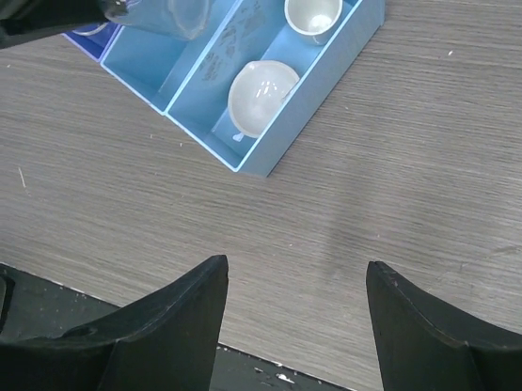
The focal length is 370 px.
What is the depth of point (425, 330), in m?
0.080
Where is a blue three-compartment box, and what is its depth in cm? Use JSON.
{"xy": [138, 63], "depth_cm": 31.3}
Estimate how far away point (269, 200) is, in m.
0.330
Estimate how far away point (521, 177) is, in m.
0.280
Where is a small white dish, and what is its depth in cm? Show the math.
Pixel: (260, 88)
Opposite edges: (235, 126), (278, 62)
Size in pixels = sqrt((278 - 235)**2 + (126 - 62)**2) = 77 px
Real size ~ 6.3 cm
Distance = focal length * real size / size in pixels = 370 * 6.3 / 77 = 30.3 cm
